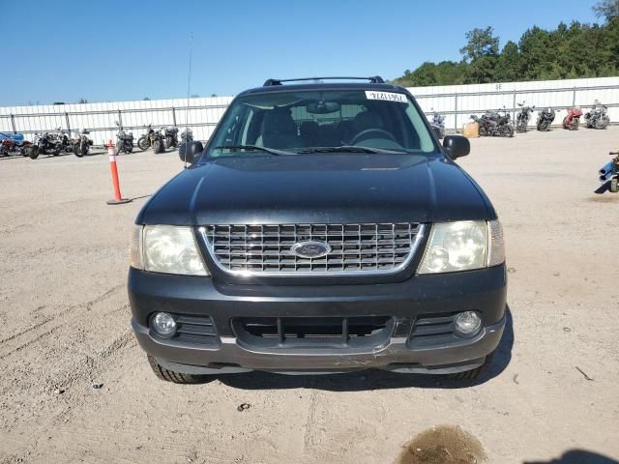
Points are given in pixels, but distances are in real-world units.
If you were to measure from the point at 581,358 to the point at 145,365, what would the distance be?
2805mm

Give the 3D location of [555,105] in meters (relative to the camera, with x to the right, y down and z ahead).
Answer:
(14.11, -7.24, 27.17)

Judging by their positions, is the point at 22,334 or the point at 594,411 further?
the point at 22,334

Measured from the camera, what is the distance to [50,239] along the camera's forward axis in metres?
6.49

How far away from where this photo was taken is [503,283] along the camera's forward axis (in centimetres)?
225

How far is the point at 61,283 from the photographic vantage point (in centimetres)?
465

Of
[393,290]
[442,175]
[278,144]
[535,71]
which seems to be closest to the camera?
[393,290]

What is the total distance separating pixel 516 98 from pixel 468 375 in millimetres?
27935

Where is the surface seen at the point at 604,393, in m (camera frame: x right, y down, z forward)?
(1.64, 0.90, 2.63)

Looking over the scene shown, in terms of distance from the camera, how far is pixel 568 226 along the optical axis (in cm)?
623

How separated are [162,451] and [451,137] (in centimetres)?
298

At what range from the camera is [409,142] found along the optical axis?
3.41 metres

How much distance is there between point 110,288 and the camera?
176 inches

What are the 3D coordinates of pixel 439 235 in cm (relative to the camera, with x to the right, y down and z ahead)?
(61, 2, 221)

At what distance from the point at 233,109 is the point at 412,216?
7.20 ft

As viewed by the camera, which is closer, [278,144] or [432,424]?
[432,424]

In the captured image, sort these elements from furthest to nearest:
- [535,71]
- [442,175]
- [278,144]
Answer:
[535,71]
[278,144]
[442,175]

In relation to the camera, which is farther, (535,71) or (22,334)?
(535,71)

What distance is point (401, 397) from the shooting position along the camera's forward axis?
2.66 meters

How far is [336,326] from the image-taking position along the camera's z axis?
220 centimetres

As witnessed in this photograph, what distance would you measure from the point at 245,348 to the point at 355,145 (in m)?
1.76

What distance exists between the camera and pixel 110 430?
2461 mm

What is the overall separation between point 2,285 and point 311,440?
12.6 ft
